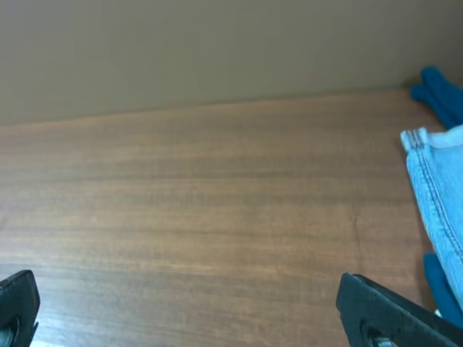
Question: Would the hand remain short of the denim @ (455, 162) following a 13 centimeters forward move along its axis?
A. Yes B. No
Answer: A

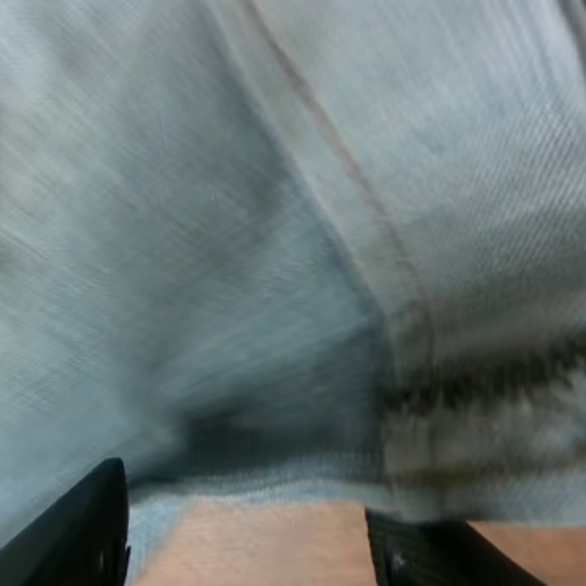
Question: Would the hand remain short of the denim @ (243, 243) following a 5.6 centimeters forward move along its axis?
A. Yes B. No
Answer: B

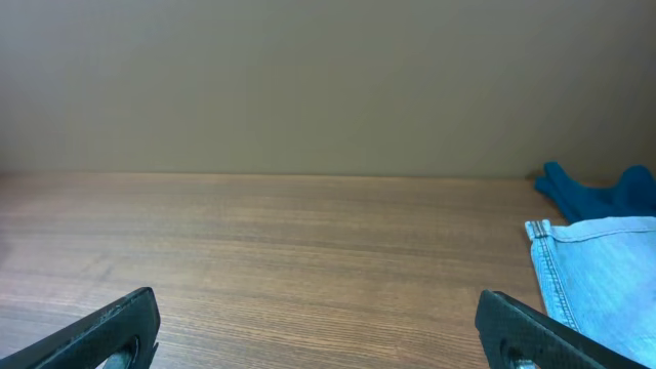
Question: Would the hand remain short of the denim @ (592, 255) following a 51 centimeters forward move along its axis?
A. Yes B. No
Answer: B

